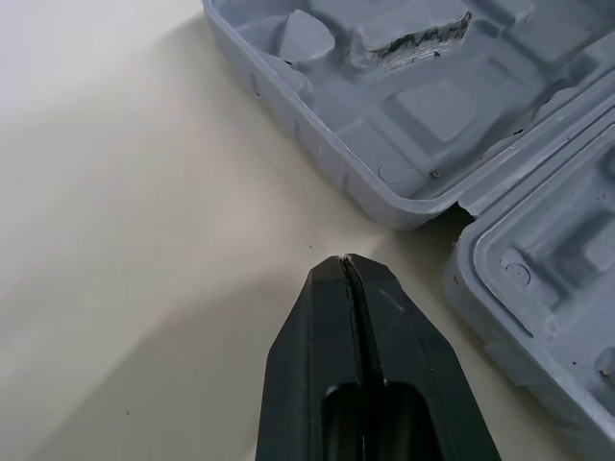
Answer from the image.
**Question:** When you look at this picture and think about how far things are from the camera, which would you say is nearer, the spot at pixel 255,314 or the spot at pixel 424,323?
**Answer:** the spot at pixel 424,323

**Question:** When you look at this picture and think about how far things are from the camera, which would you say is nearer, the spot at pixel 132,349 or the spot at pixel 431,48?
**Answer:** the spot at pixel 132,349

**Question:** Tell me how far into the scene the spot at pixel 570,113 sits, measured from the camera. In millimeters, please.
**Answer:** 117 mm

